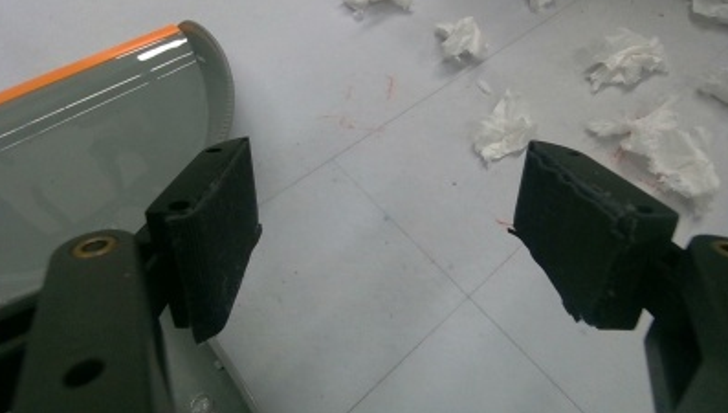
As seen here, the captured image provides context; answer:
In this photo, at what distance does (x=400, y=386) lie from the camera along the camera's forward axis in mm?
150

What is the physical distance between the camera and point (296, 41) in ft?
0.81

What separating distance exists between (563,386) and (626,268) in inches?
3.84

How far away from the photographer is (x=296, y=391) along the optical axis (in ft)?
0.48

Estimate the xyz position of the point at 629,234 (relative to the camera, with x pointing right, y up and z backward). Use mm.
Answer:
(50, -5, -74)

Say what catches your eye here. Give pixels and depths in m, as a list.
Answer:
- bare white table [378,287]: 0.169 m
- grey dustpan [83,156]: 0.195 m

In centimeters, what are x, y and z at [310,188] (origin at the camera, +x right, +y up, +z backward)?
(-2.6, 0.9, -19.3)

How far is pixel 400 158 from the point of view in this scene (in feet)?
0.67

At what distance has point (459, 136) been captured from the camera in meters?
0.21

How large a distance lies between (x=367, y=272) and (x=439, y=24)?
169 mm

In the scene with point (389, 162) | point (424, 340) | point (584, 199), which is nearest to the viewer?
point (584, 199)

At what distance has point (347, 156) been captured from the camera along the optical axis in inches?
7.98

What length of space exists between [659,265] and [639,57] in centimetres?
21.5

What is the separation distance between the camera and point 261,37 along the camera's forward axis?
9.68 inches

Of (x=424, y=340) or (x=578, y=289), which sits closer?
(x=578, y=289)

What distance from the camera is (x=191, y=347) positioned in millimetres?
151

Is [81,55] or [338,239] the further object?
[81,55]

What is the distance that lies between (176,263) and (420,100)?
7.04 inches
